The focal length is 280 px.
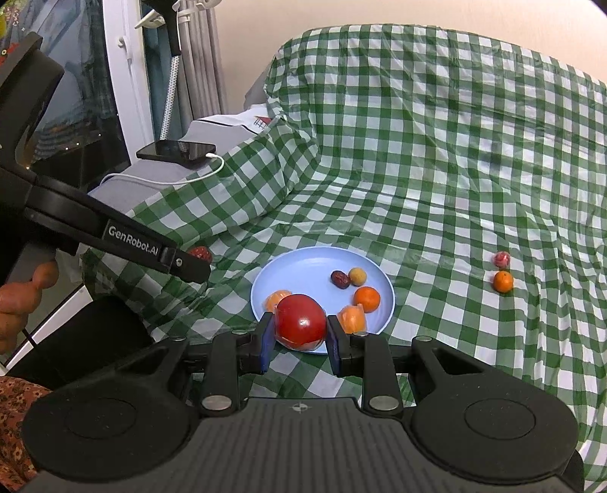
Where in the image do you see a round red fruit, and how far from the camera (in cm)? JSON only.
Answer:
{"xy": [301, 321], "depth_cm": 12.8}

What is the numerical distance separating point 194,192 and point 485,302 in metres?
0.511

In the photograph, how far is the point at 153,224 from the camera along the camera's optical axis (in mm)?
371

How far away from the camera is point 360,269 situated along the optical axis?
0.423m

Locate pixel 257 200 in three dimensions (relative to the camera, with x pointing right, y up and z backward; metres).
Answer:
(-0.087, 0.104, -0.546)

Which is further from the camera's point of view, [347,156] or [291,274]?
[347,156]

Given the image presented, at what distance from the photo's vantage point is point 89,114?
984 mm

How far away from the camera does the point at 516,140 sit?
0.510 metres

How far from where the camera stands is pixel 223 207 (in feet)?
1.585

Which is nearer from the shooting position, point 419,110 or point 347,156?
point 419,110

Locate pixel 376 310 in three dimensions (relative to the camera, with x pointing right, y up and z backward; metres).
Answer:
(0.103, -0.079, -0.378)

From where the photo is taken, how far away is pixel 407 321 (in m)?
0.368

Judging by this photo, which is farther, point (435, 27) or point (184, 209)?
point (435, 27)

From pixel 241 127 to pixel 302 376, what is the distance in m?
0.533

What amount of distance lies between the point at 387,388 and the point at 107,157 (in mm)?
1508

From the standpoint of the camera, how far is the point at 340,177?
0.718 meters

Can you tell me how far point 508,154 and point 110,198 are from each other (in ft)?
2.763

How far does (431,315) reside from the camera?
371 millimetres
